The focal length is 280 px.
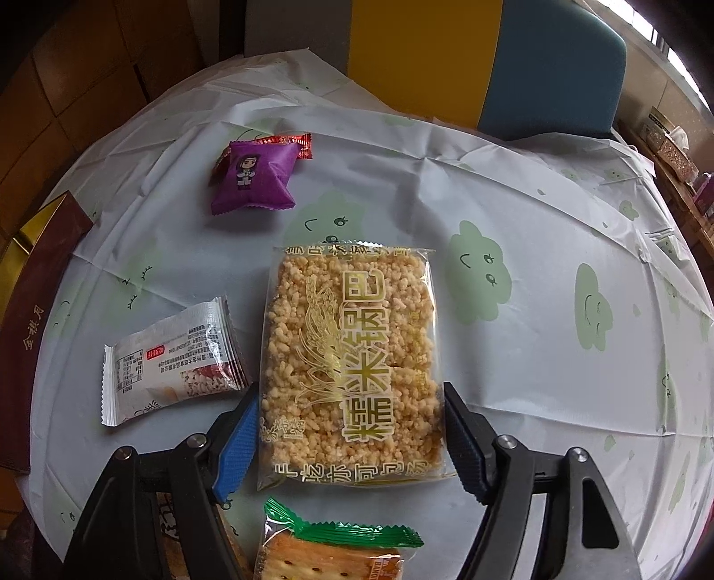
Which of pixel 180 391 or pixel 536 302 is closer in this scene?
pixel 180 391

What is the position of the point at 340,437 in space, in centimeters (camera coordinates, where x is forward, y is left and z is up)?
(9.0, 0.4, -4.5)

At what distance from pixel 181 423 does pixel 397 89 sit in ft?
2.616

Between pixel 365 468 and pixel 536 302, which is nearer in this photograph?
pixel 365 468

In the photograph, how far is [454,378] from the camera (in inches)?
4.68

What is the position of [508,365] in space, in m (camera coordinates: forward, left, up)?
(0.121, -0.080, -0.027)

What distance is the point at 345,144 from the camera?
19.0cm

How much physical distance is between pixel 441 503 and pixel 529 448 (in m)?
0.052

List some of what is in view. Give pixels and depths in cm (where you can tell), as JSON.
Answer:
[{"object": "green-topped cracker pack", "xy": [335, 553]}, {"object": "silver-white packet", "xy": [170, 357], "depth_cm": 11.0}, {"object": "clear rice-cracker pack", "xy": [353, 357]}, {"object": "white tablecloth", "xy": [536, 223], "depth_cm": 16.0}, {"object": "purple packet", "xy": [255, 183], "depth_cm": 14.2}]

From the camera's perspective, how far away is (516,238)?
0.504 feet

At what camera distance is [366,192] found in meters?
0.167

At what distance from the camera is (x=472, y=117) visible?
526 millimetres

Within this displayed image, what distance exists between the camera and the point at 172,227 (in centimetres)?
15.8

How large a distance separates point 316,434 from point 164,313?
11.1cm

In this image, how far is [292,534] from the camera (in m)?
0.071

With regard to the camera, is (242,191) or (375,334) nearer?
(375,334)

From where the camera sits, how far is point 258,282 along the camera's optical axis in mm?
140

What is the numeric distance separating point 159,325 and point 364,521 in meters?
0.137
